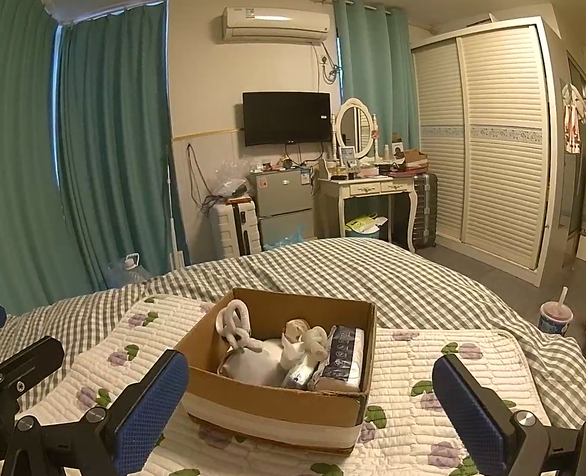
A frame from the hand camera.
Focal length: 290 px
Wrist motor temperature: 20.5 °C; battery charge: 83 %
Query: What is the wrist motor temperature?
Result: 20.5 °C
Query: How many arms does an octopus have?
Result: Eight
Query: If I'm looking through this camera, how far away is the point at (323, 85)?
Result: approx. 2.27 m
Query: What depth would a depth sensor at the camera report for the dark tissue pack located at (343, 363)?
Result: approx. 0.30 m
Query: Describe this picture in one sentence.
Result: An open cardboard box holding a few items sits on a quilted bed in a bedroom, with a wall-mounted TV, a dressing table and a wardrobe behind it.
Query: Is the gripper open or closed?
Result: It is open.
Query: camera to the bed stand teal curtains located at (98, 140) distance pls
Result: approx. 1.79 m
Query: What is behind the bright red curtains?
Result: The curtains are teal, not red.
